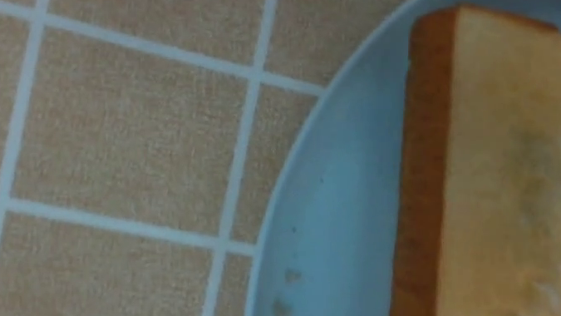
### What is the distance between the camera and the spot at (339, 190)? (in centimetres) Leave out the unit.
18.0

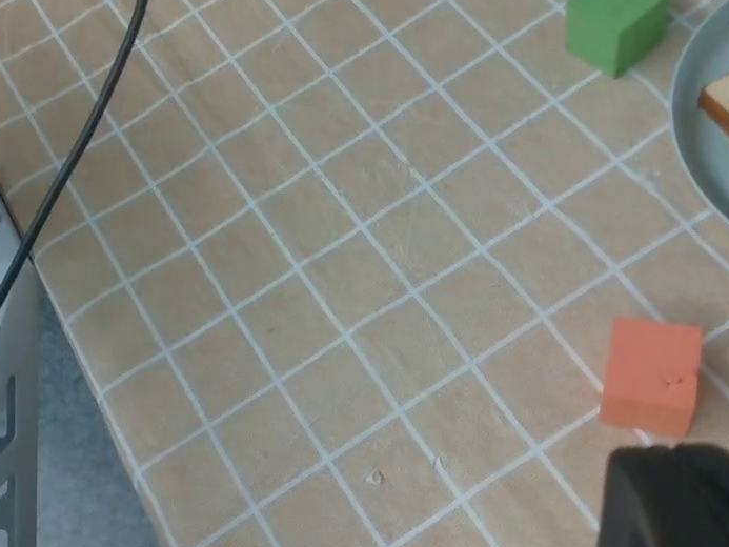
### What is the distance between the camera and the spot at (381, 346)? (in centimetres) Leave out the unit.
45.9

